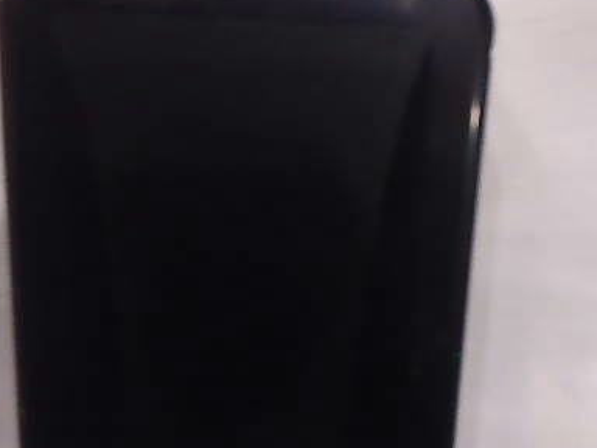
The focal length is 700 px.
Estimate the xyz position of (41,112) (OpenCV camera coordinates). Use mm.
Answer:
(-26, -11, 72)

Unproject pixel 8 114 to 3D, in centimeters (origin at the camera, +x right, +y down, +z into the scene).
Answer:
(-3.0, -1.1, 7.3)

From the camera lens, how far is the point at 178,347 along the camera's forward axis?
3.12 inches

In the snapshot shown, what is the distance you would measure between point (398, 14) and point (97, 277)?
42 mm

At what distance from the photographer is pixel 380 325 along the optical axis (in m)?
0.08

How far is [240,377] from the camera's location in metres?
0.08

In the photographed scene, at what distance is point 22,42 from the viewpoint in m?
0.07

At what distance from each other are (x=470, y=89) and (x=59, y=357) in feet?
0.17

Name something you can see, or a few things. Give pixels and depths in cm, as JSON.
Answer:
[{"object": "eraser", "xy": [244, 285], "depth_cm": 7.8}]

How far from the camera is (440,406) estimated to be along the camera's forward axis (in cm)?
8.2

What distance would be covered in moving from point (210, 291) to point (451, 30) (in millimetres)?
38

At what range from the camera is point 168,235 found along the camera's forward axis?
77 mm

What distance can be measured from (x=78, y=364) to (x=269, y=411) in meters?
0.02

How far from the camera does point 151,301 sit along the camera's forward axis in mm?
78

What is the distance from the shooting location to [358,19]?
0.07 meters
